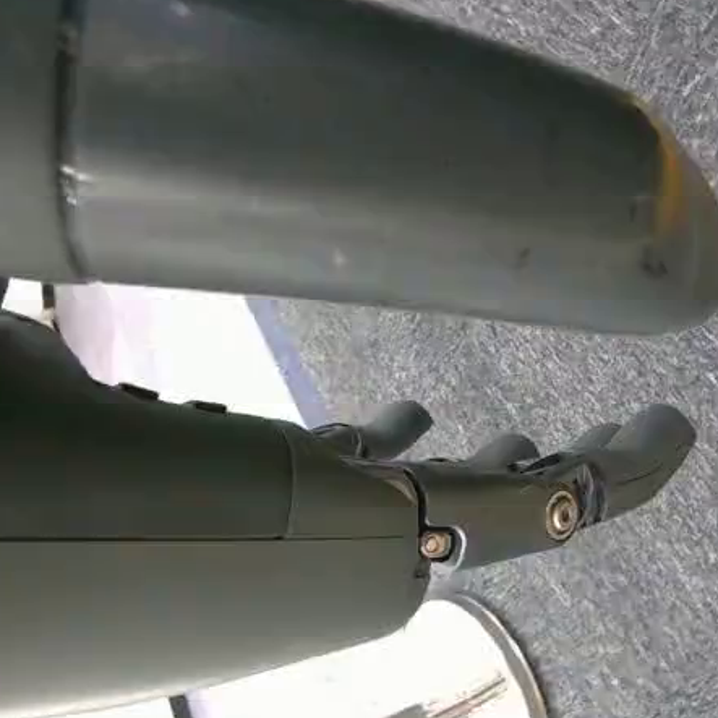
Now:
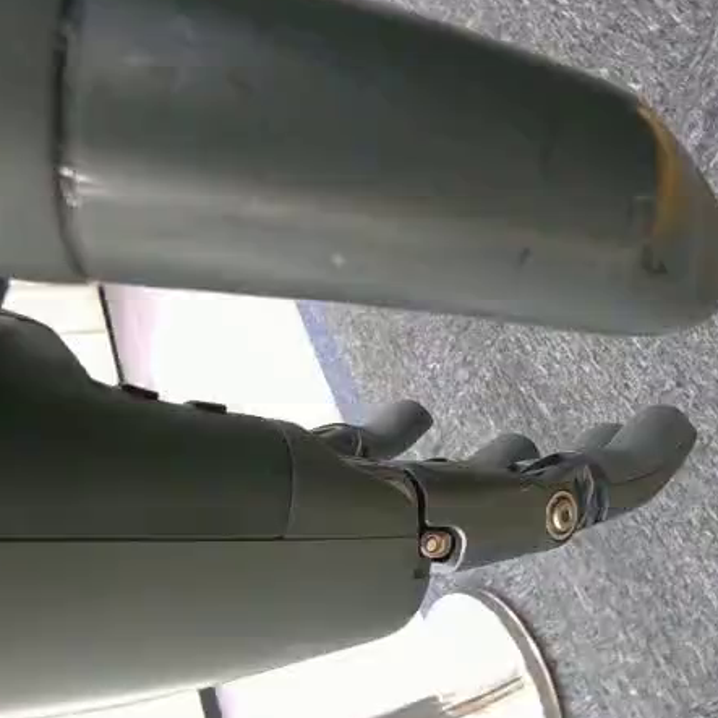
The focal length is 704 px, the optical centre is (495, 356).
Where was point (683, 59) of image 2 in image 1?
[624, 59]
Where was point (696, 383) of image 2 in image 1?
[656, 372]
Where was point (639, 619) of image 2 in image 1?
[616, 609]
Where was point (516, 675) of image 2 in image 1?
[499, 677]
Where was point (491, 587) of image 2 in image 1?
[470, 591]
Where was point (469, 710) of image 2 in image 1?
[454, 716]
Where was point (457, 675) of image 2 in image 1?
[441, 682]
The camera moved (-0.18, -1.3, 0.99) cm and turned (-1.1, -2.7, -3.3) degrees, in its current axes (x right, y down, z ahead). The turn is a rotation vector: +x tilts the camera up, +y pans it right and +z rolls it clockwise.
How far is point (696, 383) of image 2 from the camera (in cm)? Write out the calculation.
In image 1: (656, 372)
Lens distortion: small
Corrected for the turn = (656, 372) rotated by (1.1, 2.7, 3.3) degrees = (690, 369)
Parallax in y = 369 − 383 = -14 px
Pixels from centre = 369 − 356 = 13 px
Depth = (focal length × move down − pixels from centre × move ahead) ÷ parallax = (704 × (-1.3) − 13 × 0.99) ÷ (-14) = (-915.2 − 12.87) ÷ (-14) = -928.07 ÷ (-14) = 66.3 cm
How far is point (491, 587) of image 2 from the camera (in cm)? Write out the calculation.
In image 1: (470, 591)
Lens distortion: small
Corrected for the turn = (470, 591) rotated by (1.1, 2.7, 3.3) degrees = (490, 575)
Parallax in y = 575 − 587 = -12 px
Pixels from centre = 575 − 356 = 219 px
Depth = (focal length × move down − pixels from centre × move ahead) ÷ parallax = (704 × (-1.3) − 219 × 0.99) ÷ (-12) = (-915.2 − 216.81) ÷ (-12) = -1132.01 ÷ (-12) = 94.3 cm
